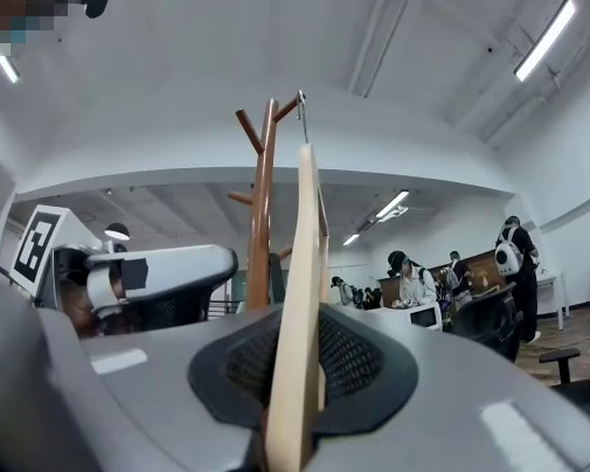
further back: the surface at (271, 146) or the rack at (264, 216)	surface at (271, 146)
direct distance the surface at (402, 108)–the rack at (264, 216) (m)	2.61
the surface at (182, 112) camera range (m)	1.41
